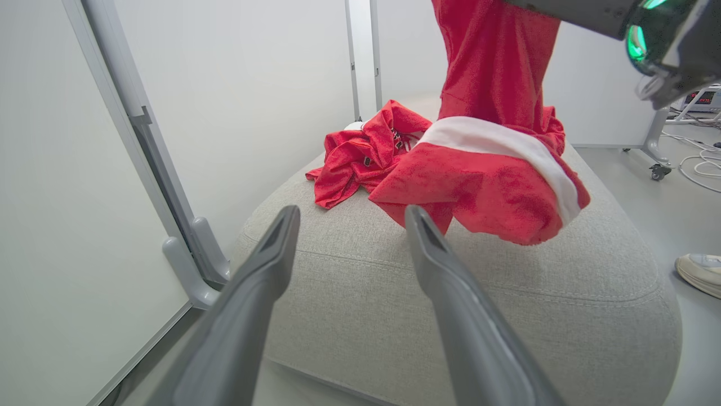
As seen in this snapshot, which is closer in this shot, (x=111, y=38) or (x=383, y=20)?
(x=111, y=38)

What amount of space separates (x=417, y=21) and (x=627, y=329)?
1.385 metres

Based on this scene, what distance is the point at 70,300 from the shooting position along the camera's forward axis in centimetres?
41.7

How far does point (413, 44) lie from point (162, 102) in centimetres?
114.9

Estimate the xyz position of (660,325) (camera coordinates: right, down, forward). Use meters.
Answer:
(0.269, 0.117, 0.230)

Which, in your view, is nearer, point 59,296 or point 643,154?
point 59,296

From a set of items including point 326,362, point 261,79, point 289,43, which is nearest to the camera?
point 326,362

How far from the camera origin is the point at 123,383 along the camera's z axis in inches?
21.50

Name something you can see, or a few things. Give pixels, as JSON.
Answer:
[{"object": "shoe", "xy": [702, 273]}]

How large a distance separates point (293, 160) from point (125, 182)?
55.7 centimetres

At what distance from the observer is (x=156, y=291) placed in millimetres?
559

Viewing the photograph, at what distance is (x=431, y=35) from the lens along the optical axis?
4.129ft

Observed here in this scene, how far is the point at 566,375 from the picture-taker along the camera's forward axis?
24.8 cm

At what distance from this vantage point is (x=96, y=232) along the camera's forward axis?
1.476ft

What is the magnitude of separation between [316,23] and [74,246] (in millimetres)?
1041

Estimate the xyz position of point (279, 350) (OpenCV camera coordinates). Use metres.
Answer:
(-0.126, 0.239, 0.419)

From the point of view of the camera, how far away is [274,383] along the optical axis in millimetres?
529

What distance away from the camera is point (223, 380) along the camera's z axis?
0.054 meters
